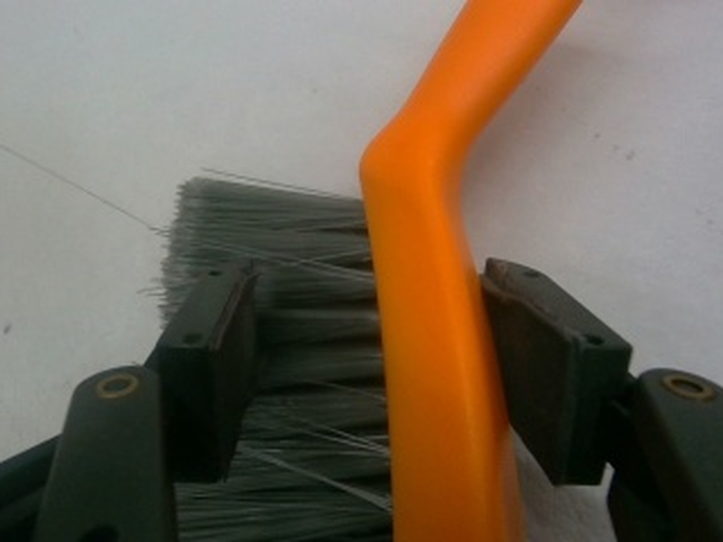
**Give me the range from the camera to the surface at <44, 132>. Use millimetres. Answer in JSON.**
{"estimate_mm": 162}

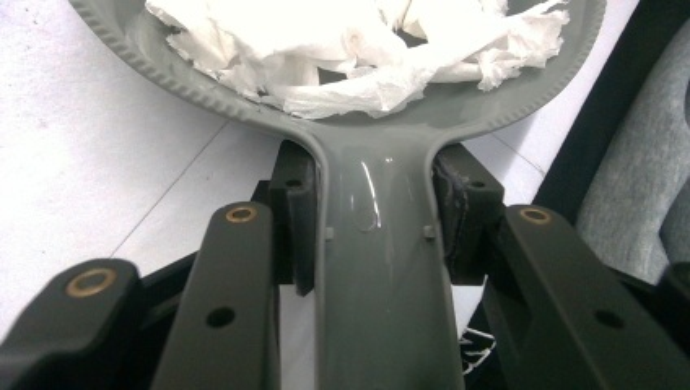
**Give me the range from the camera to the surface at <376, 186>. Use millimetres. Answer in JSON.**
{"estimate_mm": 94}

